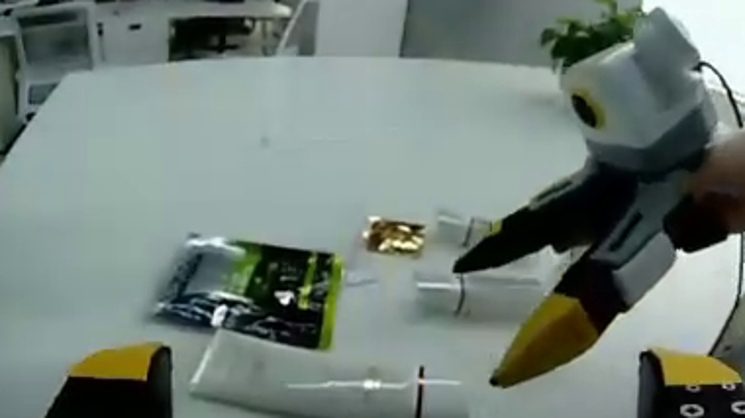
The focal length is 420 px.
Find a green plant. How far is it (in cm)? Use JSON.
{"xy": [575, 40], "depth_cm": 102.8}
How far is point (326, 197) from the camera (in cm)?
49.4
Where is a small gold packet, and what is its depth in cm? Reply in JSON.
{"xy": [387, 236], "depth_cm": 43.8}
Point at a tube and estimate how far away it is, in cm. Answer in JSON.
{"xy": [251, 373], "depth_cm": 25.1}
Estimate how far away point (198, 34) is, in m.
2.980
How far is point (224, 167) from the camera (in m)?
0.517
